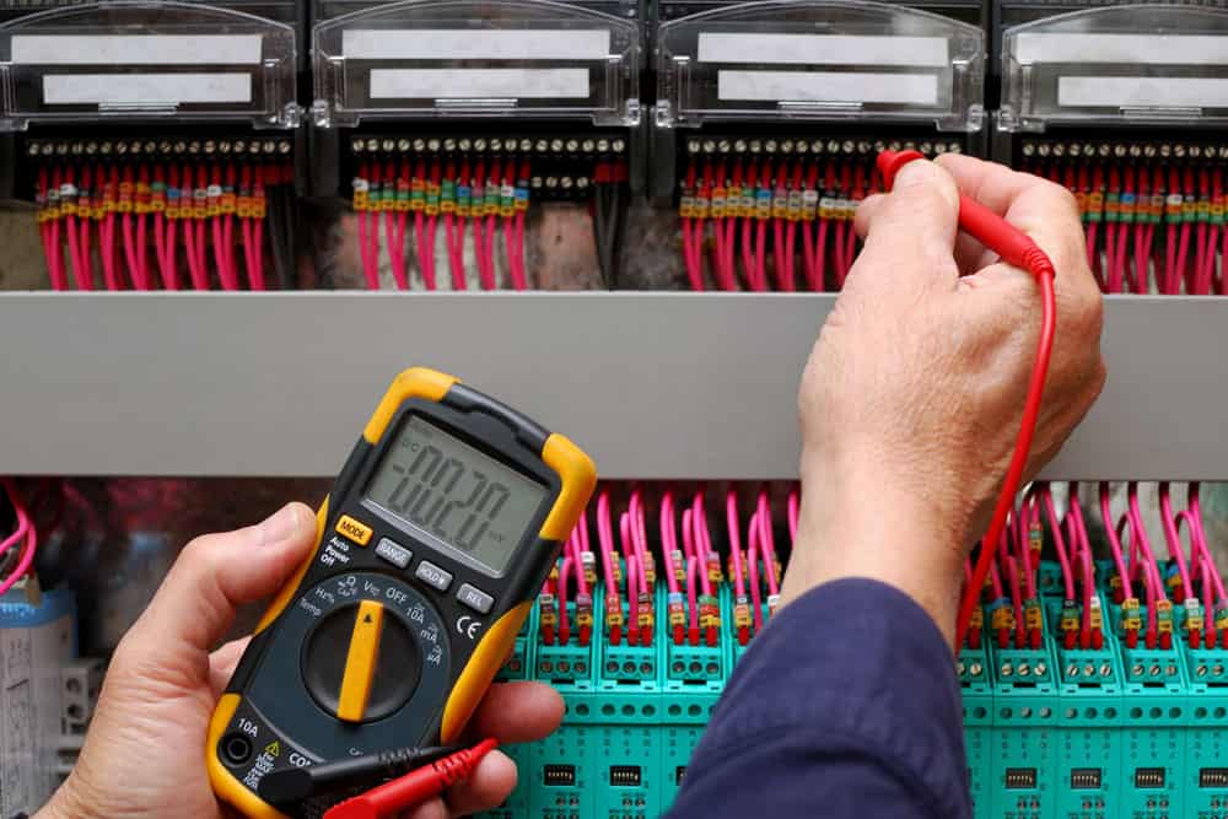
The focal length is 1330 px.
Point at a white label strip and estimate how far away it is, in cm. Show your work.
Position in the image: (477, 43)
Opposite edges: (341, 43), (609, 43)
Apparent size = 609 - 341 = 268 px
Physical size: about 11.0 cm
Distance from the camera = focal length * physical size / apparent size = 1330 * 11.0 / 268 = 54.6 cm
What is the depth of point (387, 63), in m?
0.548
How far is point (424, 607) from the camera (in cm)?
45.8
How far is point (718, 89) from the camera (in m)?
0.549
